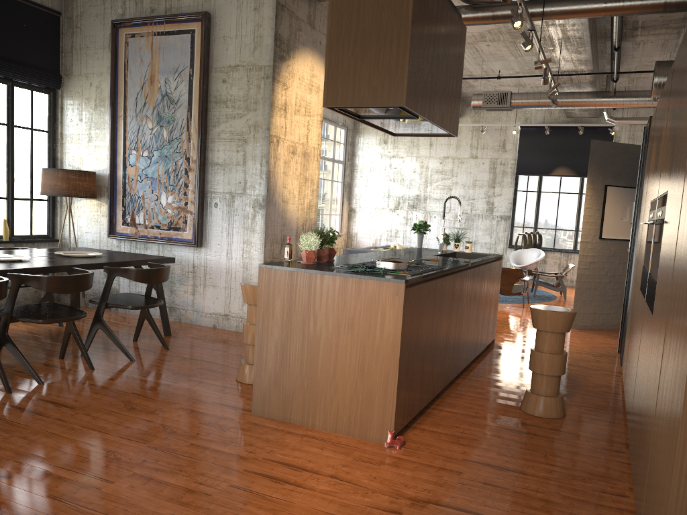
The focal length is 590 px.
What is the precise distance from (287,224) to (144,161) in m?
2.24

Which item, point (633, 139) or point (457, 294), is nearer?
point (457, 294)

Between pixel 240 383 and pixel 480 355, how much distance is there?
332 centimetres

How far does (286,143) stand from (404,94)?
13.2 feet

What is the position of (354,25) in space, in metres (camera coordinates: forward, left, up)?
(4.39, -0.08, 1.85)

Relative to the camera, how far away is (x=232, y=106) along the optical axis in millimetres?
7872

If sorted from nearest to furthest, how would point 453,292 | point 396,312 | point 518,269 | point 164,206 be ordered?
point 396,312 < point 453,292 < point 164,206 < point 518,269

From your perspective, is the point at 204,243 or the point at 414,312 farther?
the point at 204,243

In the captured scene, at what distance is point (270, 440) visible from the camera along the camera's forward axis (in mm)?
4432

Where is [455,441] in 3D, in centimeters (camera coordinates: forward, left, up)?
(464, -87, -129)

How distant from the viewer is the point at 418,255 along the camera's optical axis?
7.08m

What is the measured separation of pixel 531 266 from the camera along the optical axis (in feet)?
51.1

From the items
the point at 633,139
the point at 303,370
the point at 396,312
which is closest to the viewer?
the point at 396,312

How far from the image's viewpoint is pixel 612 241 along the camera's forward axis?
9998mm

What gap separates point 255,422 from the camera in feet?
15.7

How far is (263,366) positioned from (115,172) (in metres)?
5.20

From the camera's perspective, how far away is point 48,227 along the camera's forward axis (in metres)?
9.21

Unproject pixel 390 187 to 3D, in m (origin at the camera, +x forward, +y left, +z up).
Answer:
(18.78, -1.47, 2.82)

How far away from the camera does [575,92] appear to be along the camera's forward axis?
12558 millimetres

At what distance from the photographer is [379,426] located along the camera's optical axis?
449 cm

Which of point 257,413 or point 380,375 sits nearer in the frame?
point 380,375

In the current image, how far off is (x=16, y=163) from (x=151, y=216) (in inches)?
84.5

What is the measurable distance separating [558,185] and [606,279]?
7.48m
